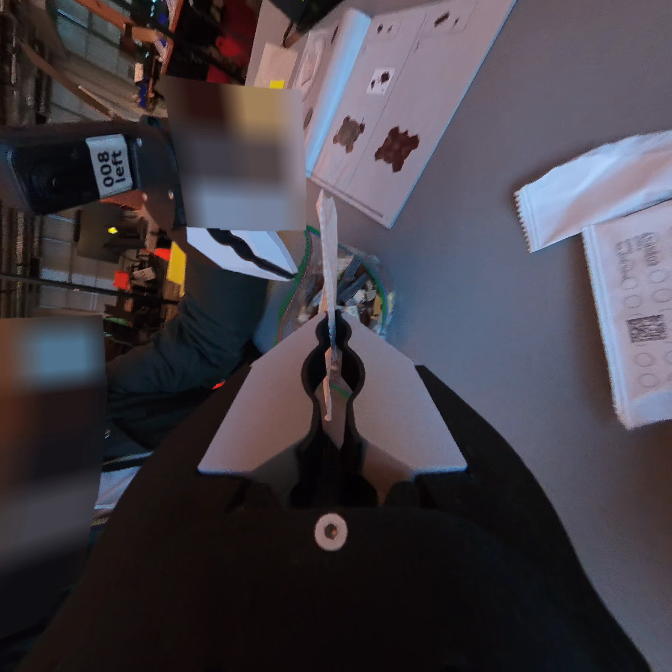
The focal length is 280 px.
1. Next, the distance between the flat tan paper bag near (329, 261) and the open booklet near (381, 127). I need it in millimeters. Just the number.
259
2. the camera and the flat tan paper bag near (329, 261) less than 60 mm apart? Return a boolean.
False
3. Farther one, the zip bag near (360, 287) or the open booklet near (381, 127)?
open booklet
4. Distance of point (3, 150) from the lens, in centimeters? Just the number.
14.9
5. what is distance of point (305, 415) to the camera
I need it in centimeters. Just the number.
7.7
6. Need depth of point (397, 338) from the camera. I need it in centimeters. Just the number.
24.9
